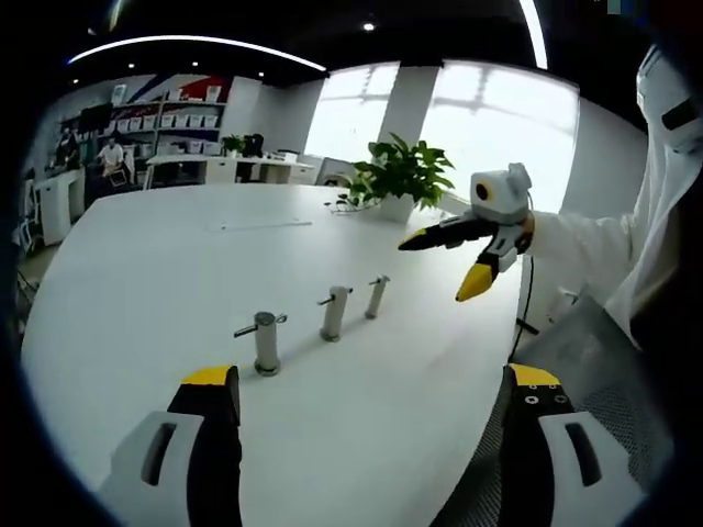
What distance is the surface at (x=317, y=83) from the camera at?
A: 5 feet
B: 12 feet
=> B: 12 feet
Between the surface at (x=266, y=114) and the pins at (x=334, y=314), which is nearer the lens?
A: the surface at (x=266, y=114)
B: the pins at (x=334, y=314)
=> B: the pins at (x=334, y=314)
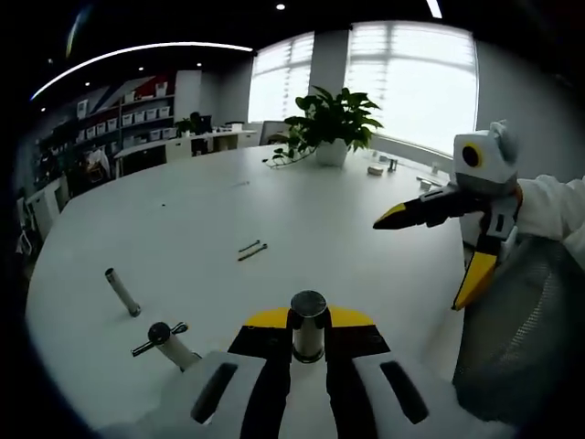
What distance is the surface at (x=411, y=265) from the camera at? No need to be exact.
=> 1 foot
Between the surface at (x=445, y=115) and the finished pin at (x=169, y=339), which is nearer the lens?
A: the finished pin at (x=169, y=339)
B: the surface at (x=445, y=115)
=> A: the finished pin at (x=169, y=339)
